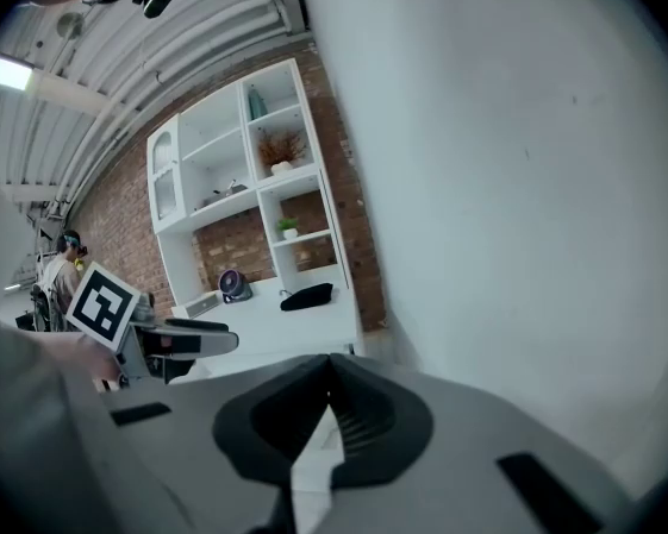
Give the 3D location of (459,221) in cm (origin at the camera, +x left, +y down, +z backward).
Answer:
(-17.9, -6.3, -22.3)

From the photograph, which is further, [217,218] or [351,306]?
[217,218]

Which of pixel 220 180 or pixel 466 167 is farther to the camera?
pixel 220 180

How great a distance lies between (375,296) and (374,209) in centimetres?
52.7

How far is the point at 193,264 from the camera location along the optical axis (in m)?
0.992

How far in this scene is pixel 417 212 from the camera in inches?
13.98

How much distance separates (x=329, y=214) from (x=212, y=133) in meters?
1.003

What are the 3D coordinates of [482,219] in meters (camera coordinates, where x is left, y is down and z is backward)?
(-0.175, -0.054, -0.173)

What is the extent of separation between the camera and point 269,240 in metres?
0.725

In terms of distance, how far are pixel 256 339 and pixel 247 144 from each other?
31.31 inches

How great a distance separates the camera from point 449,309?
11.86 inches

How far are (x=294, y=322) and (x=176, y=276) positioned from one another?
2.825 ft

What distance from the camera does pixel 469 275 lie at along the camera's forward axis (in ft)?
0.734

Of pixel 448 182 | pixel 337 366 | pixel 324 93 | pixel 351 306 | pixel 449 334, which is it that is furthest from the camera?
pixel 324 93

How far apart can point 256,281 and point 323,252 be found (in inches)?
18.53

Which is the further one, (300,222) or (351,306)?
(300,222)

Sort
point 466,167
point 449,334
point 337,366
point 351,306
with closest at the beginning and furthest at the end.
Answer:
point 337,366 < point 466,167 < point 449,334 < point 351,306

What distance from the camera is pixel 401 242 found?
0.515 m

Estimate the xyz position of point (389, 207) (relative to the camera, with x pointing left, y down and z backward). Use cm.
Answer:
(-17.8, -18.8, -54.1)

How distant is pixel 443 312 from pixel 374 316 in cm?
78.6

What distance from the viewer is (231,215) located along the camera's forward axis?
3.348 feet

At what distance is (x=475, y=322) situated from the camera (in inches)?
8.78

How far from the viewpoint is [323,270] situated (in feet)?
3.106
